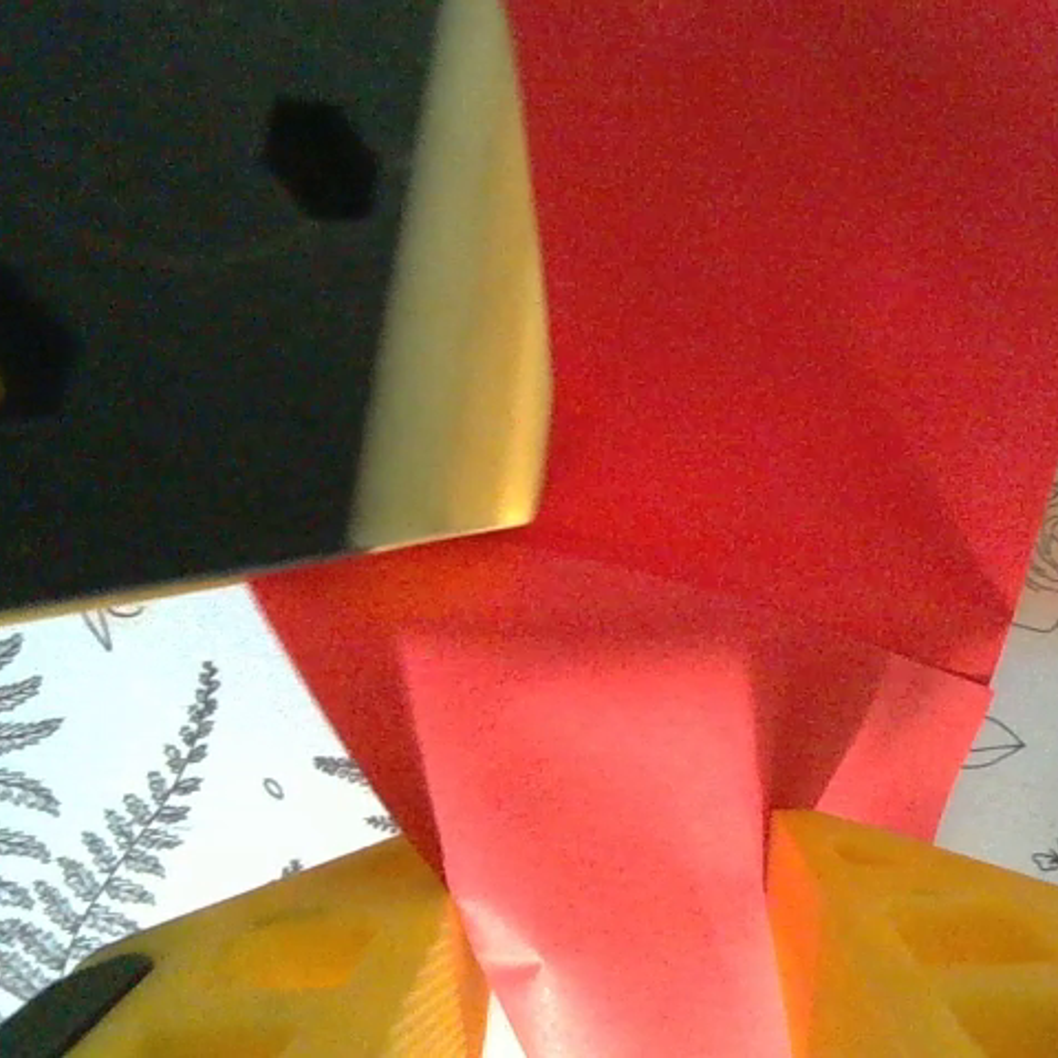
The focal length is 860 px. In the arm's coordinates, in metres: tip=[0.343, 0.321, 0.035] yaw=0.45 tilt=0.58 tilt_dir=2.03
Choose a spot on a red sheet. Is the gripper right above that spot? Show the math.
Red sheet: pixel (832, 219)
Spot straight below the gripper: (636, 855)
Gap right in the image ≈ 0.027 m
Gap up in the image ≈ 0.079 m
Image right, in the arm's axes = (cos(yaw), sin(yaw)) = (cos(0.45), sin(0.45)) = (0.900, 0.435)
Image up, in the arm's axes = (-sin(yaw), cos(yaw)) = (-0.435, 0.900)
Move = gap right × image right + gap up × image up = 0.027 × (0.900, 0.435) + 0.079 × (-0.435, 0.900) = (-0.010, 0.083) m
New position = tip + move = (0.343, 0.321) + (-0.010, 0.083) = (0.333, 0.404) m
Length of the move = √((-0.010)² + 0.083²) = 0.084 m
Lined up (within 0.02 m)? 0.084 ≥ 0.02, so no
